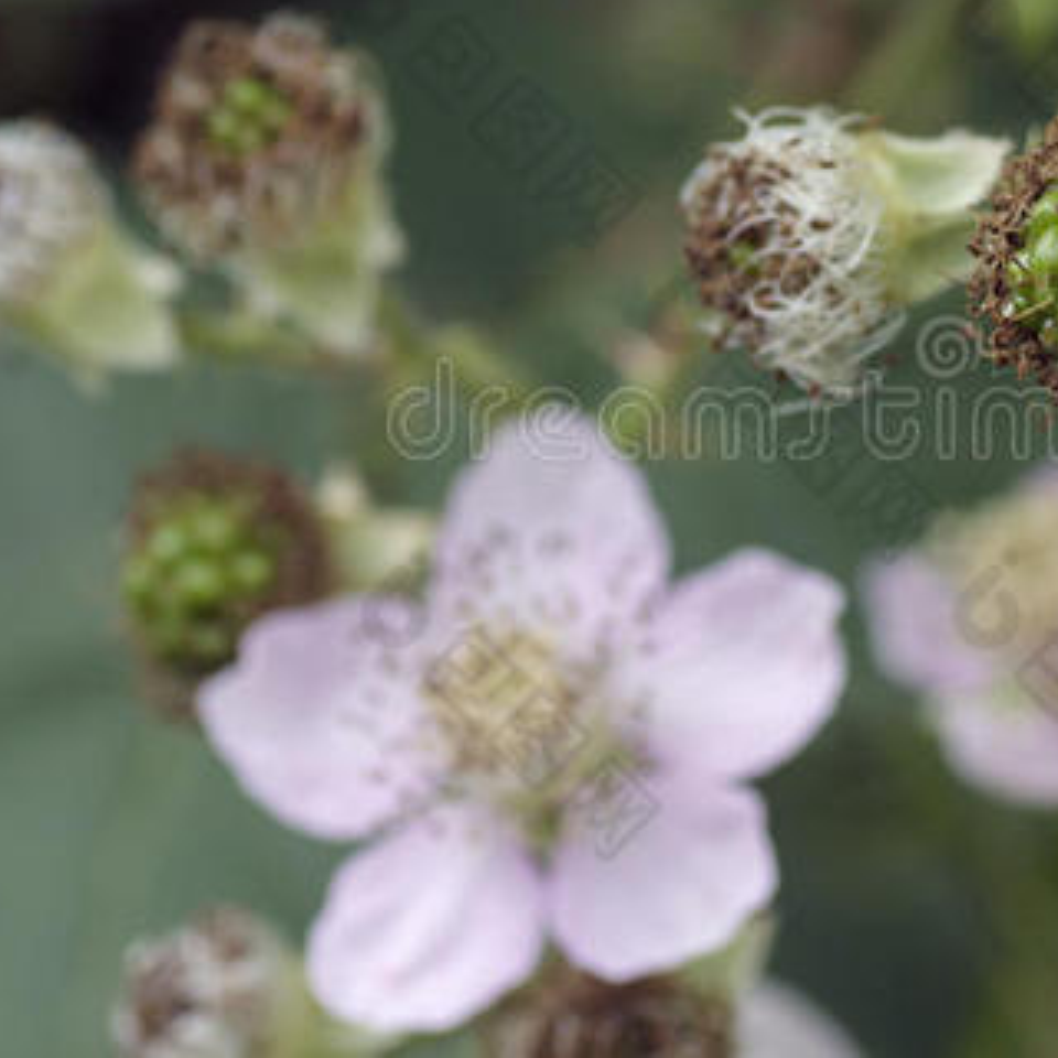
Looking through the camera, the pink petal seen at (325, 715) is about 15.0 centimeters away.
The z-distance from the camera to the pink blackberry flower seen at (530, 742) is 15.3 centimeters.
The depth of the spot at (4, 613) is 20.9 centimeters.
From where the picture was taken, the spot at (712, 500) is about 19.6 centimeters away.
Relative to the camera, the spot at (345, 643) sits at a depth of 15.0 centimeters.
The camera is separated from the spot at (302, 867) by 18.5 centimeters.
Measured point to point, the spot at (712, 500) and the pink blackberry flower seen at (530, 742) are 4.5 centimeters apart.
